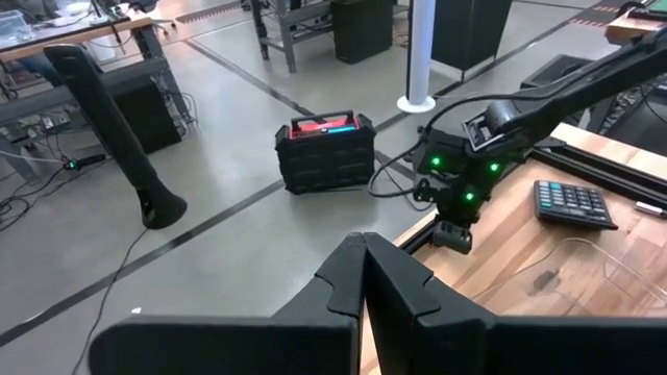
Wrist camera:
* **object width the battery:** 0.6 m
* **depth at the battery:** 1.9 m
